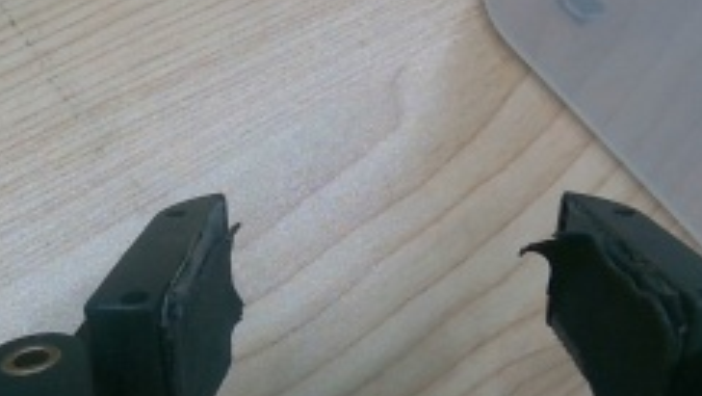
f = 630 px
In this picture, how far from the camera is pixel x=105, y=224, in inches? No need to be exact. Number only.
5
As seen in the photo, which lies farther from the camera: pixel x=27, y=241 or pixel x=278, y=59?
pixel x=278, y=59
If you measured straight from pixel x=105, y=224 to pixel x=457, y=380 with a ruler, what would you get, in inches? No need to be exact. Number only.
3
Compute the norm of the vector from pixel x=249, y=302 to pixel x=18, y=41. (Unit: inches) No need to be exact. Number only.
3
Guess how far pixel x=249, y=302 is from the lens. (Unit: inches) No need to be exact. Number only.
5
